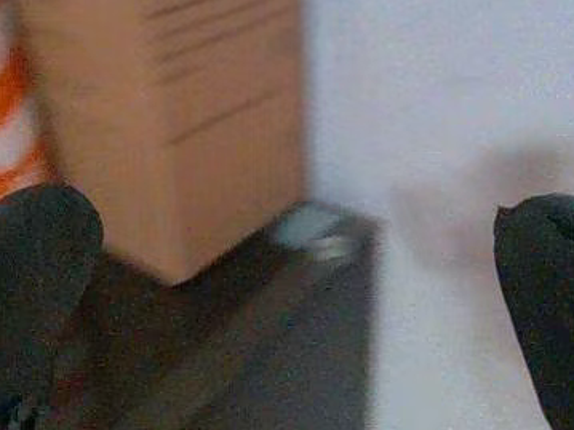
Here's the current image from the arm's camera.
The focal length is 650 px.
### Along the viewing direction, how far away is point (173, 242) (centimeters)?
Around 47.6 centimeters

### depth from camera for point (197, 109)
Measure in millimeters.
Around 444 millimeters

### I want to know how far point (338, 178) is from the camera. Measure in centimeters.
Around 59.1 centimeters

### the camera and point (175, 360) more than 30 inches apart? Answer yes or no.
No

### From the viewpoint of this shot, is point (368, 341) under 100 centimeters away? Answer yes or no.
Yes

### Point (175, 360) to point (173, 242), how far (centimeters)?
Around 8.4 centimeters

